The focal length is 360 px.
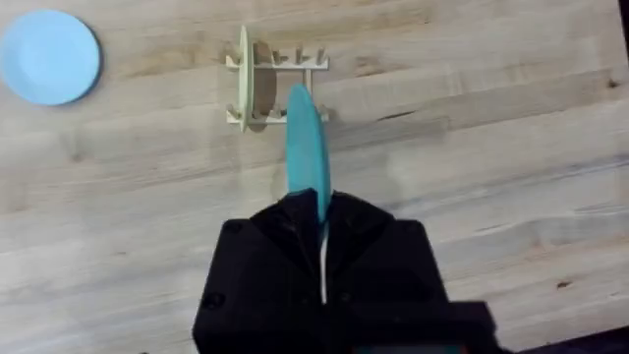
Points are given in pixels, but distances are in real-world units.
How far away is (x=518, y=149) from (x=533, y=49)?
0.453ft

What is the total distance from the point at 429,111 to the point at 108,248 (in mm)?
445

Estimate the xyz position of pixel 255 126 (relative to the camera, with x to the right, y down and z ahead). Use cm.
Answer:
(-8.1, -5.8, 45.9)

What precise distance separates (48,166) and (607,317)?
2.507 ft

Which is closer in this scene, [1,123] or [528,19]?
[1,123]

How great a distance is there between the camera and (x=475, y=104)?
481mm

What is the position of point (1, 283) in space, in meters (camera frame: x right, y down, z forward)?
(-0.385, 0.136, 0.436)

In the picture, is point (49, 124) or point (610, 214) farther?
point (610, 214)

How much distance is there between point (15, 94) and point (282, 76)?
0.324 metres

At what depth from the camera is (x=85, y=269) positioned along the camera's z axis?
1.455 ft

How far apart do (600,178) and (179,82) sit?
22.79 inches

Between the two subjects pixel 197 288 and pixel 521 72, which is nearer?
pixel 197 288

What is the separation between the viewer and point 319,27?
1.524ft

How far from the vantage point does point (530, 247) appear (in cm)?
48.9

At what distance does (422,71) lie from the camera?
47.5 centimetres

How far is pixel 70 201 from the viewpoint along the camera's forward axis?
1.448 ft

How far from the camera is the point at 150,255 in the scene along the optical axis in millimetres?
450

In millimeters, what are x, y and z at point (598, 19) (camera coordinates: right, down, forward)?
(385, -211, 495)

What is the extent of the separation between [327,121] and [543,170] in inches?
11.98

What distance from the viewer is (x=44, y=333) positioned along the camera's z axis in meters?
0.440

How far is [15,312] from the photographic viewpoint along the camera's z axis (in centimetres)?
43.7
